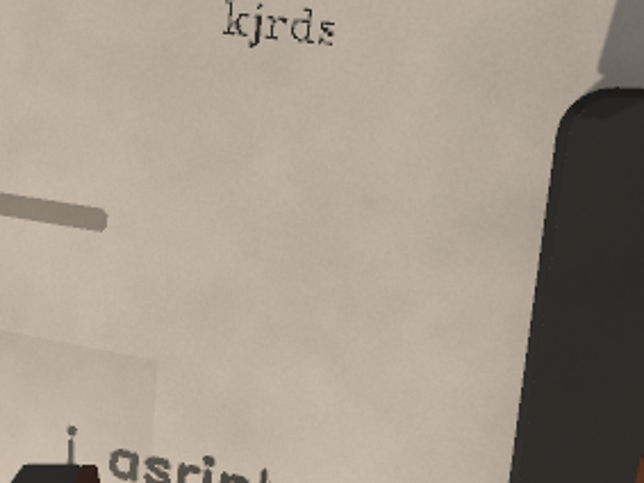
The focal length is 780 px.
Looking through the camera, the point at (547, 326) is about 17 cm away.
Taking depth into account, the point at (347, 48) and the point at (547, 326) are 7 cm apart.
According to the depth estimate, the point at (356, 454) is 19 cm from the camera.
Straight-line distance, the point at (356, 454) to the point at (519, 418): 4 cm.
